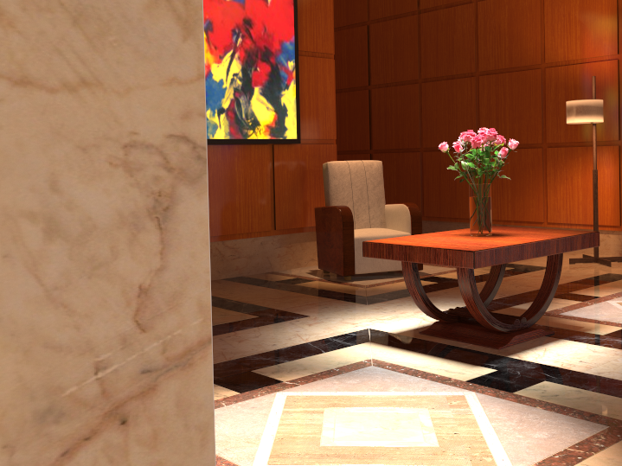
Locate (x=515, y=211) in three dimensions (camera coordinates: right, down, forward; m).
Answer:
(2.13, -0.23, 8.06)

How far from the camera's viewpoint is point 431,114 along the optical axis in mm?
8772

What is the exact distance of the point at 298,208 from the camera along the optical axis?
6.92 meters

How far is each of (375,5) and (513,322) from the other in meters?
6.14

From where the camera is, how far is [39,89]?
52 centimetres

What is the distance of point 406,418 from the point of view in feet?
9.58

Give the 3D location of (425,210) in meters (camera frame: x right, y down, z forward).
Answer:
(1.33, -0.27, 8.97)

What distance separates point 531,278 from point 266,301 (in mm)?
2175

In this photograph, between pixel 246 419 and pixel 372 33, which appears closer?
pixel 246 419

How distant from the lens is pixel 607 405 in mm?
3026

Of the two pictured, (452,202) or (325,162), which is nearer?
(325,162)

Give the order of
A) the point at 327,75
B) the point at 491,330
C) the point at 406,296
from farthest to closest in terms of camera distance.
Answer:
the point at 327,75 → the point at 406,296 → the point at 491,330

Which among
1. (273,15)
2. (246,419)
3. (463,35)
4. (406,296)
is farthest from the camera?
(463,35)

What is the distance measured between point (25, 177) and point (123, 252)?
93 millimetres

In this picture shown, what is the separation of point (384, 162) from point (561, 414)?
6622 mm

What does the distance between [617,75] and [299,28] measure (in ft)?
9.80

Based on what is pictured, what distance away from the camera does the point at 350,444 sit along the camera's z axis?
2671 mm

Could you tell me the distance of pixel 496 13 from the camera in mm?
8013

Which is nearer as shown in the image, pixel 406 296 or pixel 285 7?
pixel 406 296

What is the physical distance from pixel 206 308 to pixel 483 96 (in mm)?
7991

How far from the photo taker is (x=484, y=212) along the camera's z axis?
4.20 m

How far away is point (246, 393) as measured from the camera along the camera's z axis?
10.7 feet

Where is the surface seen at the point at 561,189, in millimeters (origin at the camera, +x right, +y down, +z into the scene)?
(2481, -433, 7651)
